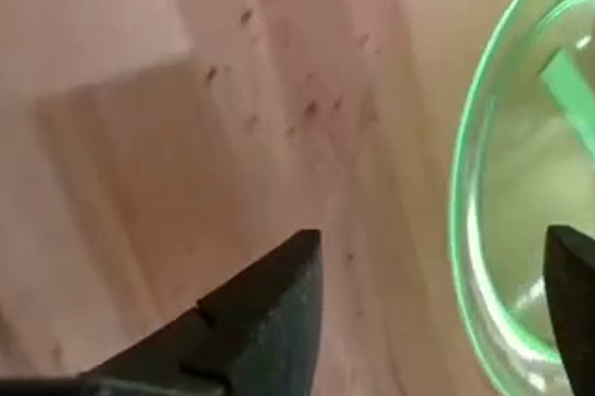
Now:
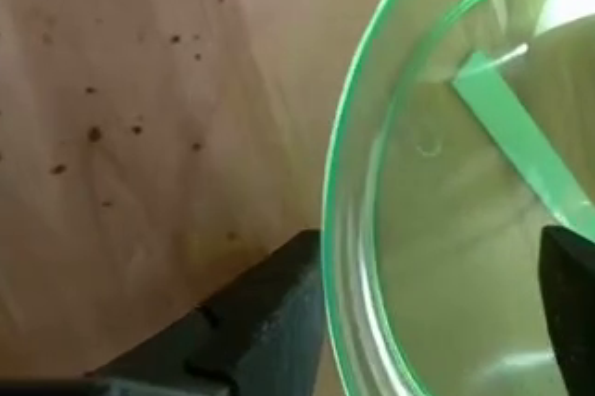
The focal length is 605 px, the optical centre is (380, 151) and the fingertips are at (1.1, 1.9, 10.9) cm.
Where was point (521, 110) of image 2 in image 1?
[592, 96]
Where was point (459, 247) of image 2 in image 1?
[537, 203]
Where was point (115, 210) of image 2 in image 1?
[322, 161]
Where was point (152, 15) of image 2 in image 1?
[349, 23]
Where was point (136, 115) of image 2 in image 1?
[337, 95]
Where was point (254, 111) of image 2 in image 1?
[409, 92]
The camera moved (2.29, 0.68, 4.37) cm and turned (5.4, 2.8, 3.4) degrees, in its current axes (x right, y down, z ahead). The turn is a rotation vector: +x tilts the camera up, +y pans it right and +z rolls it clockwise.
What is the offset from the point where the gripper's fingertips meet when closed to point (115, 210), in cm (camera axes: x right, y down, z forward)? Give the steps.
Same point in image 1: (322, 161)
Lens distortion: small
With the camera's turn undone = (322, 161) rotated by (-5.4, -2.8, -3.4) degrees = (294, 223)
Shift in x = 294 - 115 = 179 px
Pixels from centre = 294 - 380 = -86 px
Depth = (focal length · move right - pixels from centre · move ahead) / shift = (605 · 2.29 - (-86) · 4.37) / 179 = (1385.45 - (-375.82)) / 179 = 1761.27 / 179 = 9.8 cm
Right of the camera = (x - centre x) · depth / focal length = (115 - 380) · 9.8 / 605 = -4.3 cm
Down from the camera = (y - centre y) · depth / focal length = (210 - 151) · 9.8 / 605 = 1.0 cm
Offset = (right, down, depth) - fingertips = (-4.3, 1.0, 9.8) - (1.1, 1.9, 10.9) = (-5.4, -0.9, -1.1) cm
Would the fingertips close on that exact spot? no
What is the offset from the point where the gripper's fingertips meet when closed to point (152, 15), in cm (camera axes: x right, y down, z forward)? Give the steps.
Same point in image 1: (349, 23)
Lens distortion: small
With the camera's turn undone = (349, 23) rotated by (-5.4, -2.8, -3.4) degrees = (314, 84)
Shift in x = 314 - 152 = 162 px
Pixels from centre = 314 - 380 = -66 px
Depth = (focal length · move right - pixels from centre · move ahead) / shift = (605 · 2.29 - (-66) · 4.37) / 162 = (1385.45 - (-288.42)) / 162 = 1673.87 / 162 = 10.3 cm
Right of the camera = (x - centre x) · depth / focal length = (152 - 380) · 10.3 / 605 = -3.9 cm
Down from the camera = (y - centre y) · depth / focal length = (15 - 151) · 10.3 / 605 = -2.3 cm
Offset = (right, down, depth) - fingertips = (-3.9, -2.3, 10.3) - (1.1, 1.9, 10.9) = (-5.0, -4.2, -0.6) cm
Would the fingertips close on that exact spot? no
